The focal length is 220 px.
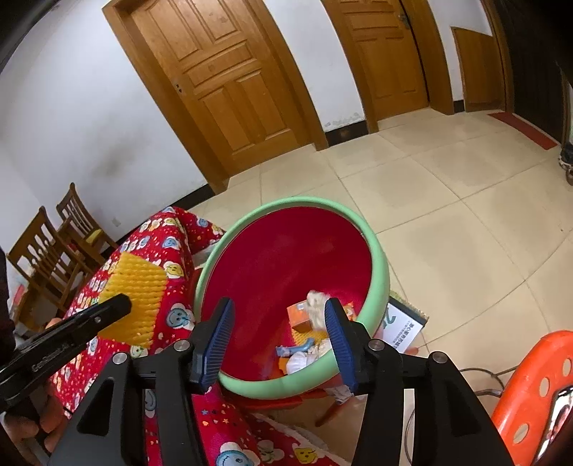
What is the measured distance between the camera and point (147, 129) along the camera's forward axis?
4.152 ft

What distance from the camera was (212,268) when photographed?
30.8cm

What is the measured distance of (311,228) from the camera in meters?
0.305

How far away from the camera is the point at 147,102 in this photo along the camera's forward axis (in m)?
1.122

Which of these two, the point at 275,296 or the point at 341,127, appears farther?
the point at 341,127

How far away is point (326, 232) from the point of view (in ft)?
0.979

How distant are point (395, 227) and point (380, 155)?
2.126 ft

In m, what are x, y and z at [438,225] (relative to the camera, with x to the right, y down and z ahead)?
(0.657, -0.084, 0.760)

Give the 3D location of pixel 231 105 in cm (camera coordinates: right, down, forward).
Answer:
(-38.5, -107.5, 143.5)

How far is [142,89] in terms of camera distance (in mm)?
1034

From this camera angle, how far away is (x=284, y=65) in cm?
109.4

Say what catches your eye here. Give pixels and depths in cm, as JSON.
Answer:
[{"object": "red bin", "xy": [380, 257], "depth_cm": 18.2}]

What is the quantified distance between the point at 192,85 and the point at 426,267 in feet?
6.116

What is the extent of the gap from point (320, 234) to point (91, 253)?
1596 mm

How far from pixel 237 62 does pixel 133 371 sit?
1812 mm

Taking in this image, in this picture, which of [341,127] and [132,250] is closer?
[132,250]

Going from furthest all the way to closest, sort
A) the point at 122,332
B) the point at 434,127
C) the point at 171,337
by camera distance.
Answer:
the point at 434,127 → the point at 171,337 → the point at 122,332

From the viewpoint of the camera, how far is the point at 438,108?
4.535 feet
